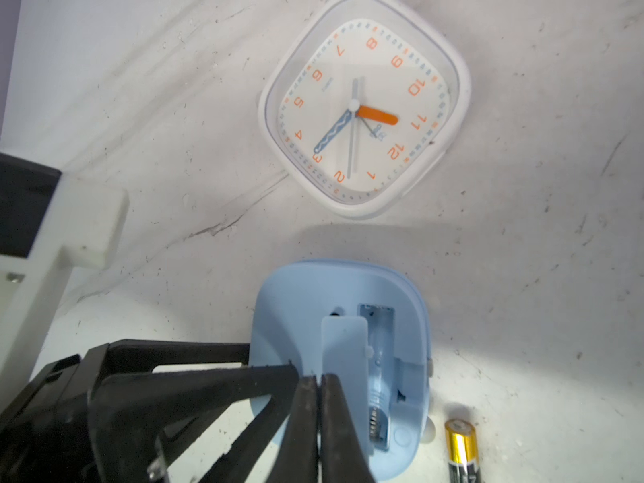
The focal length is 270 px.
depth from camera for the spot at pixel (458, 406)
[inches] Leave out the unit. 5.8
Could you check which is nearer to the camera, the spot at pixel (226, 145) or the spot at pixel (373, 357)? spot at pixel (373, 357)
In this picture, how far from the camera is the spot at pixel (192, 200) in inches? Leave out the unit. 8.6
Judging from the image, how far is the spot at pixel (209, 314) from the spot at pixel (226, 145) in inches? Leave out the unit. 4.9
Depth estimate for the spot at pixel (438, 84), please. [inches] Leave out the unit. 5.2
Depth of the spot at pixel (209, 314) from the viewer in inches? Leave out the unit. 8.1
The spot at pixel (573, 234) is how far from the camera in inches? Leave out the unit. 5.3
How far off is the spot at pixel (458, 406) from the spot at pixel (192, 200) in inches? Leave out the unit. 8.8
